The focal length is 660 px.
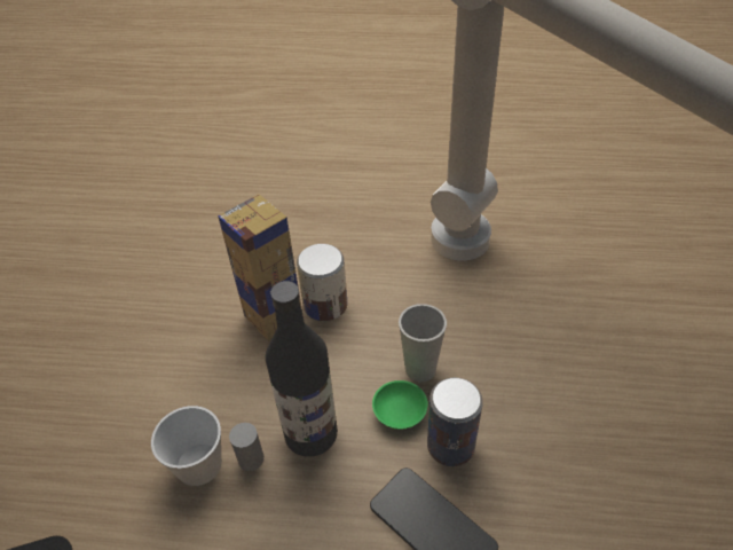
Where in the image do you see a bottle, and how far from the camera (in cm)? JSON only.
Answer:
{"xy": [300, 377], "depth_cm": 78.0}

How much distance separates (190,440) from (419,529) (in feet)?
1.10

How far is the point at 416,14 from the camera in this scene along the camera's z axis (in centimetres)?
179.6

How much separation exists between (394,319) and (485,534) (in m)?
0.37

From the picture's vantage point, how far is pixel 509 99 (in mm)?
1502

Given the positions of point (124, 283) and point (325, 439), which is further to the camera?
point (124, 283)

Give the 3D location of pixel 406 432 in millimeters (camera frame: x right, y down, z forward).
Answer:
(56, 222, 938)

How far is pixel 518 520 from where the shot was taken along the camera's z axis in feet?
2.78

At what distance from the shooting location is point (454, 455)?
0.87 meters

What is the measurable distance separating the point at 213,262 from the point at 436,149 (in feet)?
1.72

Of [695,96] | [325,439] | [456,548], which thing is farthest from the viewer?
[325,439]

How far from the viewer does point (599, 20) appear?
2.504 ft

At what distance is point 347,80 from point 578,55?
0.57 metres

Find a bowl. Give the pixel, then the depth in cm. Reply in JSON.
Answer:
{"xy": [400, 403], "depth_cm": 96.5}

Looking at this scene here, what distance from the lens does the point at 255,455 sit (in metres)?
0.89

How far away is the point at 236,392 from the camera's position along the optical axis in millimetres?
993

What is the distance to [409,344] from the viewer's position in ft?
3.03

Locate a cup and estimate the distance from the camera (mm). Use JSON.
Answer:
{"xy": [422, 351], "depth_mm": 925}

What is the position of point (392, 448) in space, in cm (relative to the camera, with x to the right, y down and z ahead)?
(3.6, 24.0, 92.1)

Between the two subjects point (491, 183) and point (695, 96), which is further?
point (491, 183)
